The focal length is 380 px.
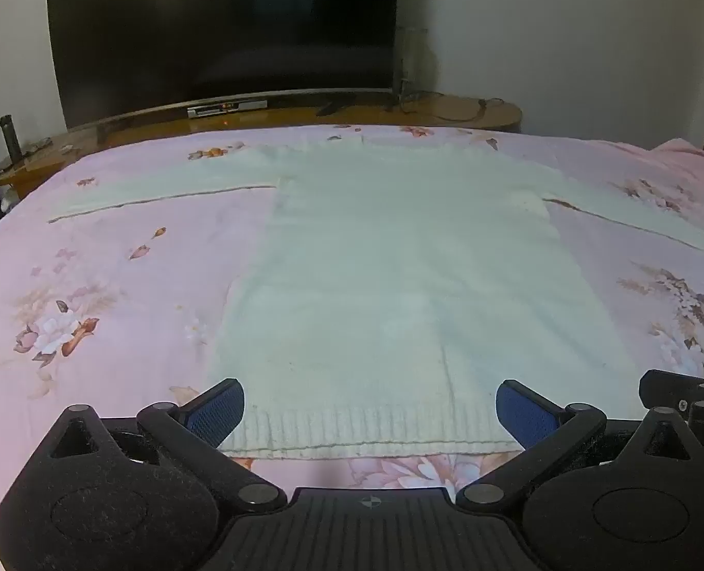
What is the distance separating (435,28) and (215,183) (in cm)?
113.0

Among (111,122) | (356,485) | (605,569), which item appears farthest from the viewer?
(111,122)

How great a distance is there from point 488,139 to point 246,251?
1.809ft

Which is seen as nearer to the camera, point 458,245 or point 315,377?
point 315,377

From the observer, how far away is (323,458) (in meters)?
0.229

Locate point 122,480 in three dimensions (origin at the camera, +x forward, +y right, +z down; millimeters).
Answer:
(56, -44, 36)

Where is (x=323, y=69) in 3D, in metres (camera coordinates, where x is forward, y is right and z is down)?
(1.058, -0.094, -0.670)

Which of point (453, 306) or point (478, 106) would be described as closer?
point (453, 306)

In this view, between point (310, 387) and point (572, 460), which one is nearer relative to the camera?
point (572, 460)

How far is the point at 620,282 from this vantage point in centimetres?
36.6

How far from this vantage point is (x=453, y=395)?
0.263 m

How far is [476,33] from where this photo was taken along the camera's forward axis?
3.820ft

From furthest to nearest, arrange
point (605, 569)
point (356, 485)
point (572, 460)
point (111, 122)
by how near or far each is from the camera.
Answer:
point (111, 122) → point (356, 485) → point (572, 460) → point (605, 569)

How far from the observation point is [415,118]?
105.9cm

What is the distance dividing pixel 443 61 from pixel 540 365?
1343 mm

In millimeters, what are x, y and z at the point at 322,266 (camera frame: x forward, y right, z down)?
(379, -29, -19)

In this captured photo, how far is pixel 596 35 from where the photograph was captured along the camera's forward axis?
1089 mm

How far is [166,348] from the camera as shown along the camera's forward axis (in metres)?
0.298

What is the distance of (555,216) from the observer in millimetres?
472

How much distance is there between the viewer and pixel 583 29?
1.084m

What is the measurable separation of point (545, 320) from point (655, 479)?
0.297 metres

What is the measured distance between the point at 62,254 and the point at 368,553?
1.763 ft

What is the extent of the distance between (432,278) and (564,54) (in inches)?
57.13
